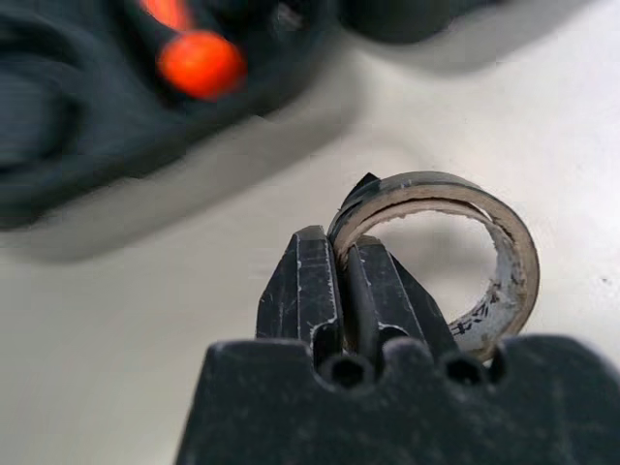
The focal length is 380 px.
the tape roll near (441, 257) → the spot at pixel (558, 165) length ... 6.3 centimeters.
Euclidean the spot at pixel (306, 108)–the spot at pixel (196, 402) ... 10.9 centimeters.
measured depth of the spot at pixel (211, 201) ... 12.4 centimeters.
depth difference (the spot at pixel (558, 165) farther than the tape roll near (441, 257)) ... 2.2 centimeters.
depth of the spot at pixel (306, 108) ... 13.6 centimeters.
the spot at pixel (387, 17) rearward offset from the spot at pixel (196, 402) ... 8.3 centimeters.
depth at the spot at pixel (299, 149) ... 13.0 centimeters.
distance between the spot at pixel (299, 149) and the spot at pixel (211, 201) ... 3.4 centimeters.
